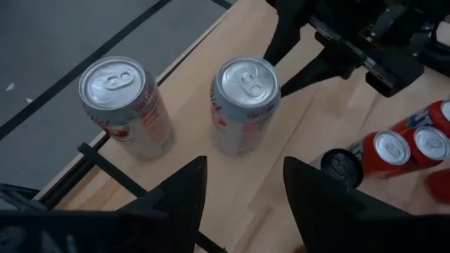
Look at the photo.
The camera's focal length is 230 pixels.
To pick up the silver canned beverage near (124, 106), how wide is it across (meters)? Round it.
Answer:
0.06
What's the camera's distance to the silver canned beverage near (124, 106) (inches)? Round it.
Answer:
7
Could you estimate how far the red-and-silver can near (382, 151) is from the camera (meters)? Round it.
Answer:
0.33
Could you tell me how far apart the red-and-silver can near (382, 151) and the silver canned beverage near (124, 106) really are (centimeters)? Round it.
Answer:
35
